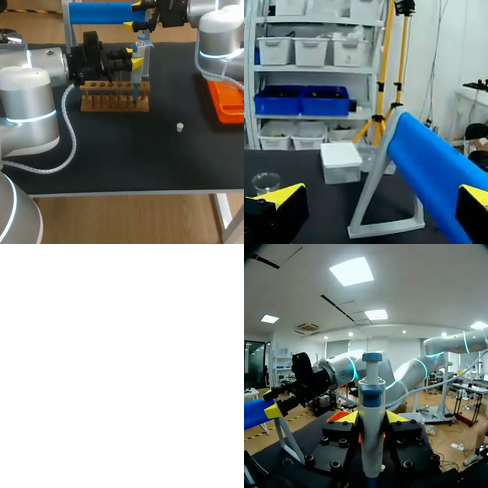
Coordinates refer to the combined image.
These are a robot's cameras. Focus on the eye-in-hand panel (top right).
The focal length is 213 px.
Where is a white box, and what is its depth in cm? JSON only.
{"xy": [342, 163], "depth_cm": 54.0}
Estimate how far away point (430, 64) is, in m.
2.533
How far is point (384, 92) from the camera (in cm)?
244.1
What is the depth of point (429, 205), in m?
0.200
